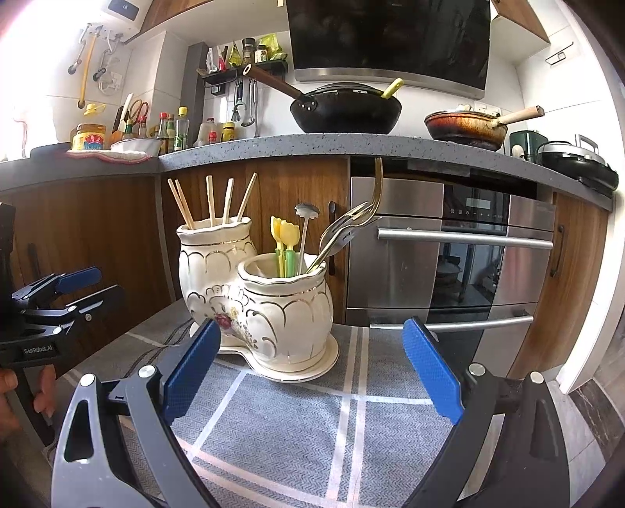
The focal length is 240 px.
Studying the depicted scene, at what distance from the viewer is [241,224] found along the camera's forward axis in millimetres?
230

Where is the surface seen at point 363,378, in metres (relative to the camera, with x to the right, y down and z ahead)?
(0.056, 0.128, 0.225)

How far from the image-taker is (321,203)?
1.583 ft

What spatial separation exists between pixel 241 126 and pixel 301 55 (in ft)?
1.413

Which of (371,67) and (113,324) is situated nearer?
(113,324)

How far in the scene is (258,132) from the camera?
3.224 ft

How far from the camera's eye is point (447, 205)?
44.5 cm

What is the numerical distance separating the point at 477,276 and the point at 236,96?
3.751 ft

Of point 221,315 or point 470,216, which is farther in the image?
point 470,216

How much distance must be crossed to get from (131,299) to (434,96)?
1358mm

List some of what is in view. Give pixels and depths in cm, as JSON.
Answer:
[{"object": "frying pan", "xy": [465, 125], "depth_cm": 54.9}, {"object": "black wok", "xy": [348, 110], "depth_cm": 56.4}, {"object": "grey checked cloth", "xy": [297, 430], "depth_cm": 16.5}, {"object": "steel oven", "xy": [449, 250], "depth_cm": 46.9}, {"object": "grey counter", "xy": [352, 147], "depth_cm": 41.5}, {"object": "white ceramic two-pot utensil holder", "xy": [258, 301], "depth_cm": 19.1}]

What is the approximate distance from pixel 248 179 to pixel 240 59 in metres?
0.792

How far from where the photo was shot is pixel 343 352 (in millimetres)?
265

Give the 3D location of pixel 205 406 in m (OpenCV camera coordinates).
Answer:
(-0.100, 0.144, 0.182)

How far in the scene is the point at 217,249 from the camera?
0.217 meters

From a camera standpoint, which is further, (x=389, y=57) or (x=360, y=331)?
(x=389, y=57)

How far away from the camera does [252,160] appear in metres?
0.474

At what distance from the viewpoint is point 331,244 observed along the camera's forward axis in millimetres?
204
